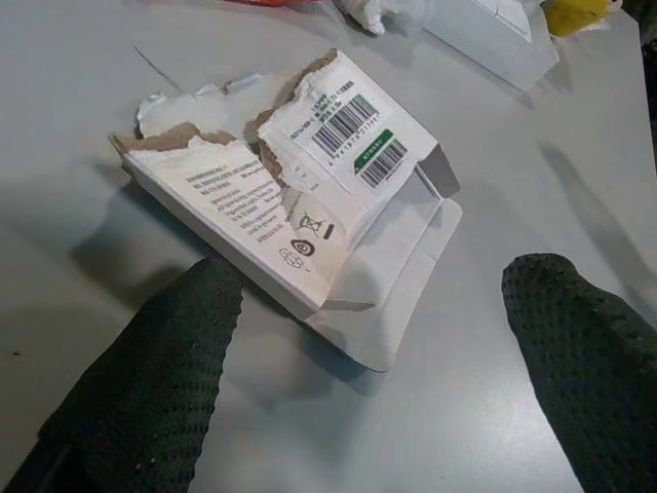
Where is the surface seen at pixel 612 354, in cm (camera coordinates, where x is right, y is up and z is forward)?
(4.3, -1.6, 6.4)

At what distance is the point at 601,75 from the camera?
17.19 inches

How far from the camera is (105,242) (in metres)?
0.118

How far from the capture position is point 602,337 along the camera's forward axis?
66 mm

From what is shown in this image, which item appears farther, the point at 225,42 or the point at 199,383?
the point at 225,42

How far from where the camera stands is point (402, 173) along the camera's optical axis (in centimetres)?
16.7

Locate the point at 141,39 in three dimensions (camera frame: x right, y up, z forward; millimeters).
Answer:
(-77, 84, 166)

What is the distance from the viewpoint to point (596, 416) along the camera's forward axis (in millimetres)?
67

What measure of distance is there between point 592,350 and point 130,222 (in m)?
0.120

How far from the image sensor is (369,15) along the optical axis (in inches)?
9.62

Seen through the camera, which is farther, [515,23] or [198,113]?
[515,23]

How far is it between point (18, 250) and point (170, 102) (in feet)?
0.242

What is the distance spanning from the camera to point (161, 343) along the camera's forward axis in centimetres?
6.4

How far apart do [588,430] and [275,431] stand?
0.077 meters

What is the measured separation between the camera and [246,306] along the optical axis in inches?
5.07

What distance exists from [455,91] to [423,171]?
0.109 metres

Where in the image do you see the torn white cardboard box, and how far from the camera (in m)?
(299,196), 0.145 m

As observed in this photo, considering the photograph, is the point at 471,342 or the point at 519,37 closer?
the point at 471,342
